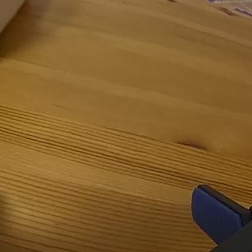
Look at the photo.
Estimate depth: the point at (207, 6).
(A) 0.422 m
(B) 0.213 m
A
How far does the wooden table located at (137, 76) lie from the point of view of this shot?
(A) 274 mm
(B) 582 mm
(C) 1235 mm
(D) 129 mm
A
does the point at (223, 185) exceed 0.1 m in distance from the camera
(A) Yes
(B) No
A
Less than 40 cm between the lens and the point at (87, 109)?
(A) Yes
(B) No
A
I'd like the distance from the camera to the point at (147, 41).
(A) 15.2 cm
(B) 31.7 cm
B
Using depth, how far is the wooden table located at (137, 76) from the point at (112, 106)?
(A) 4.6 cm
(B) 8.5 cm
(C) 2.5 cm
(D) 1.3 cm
A
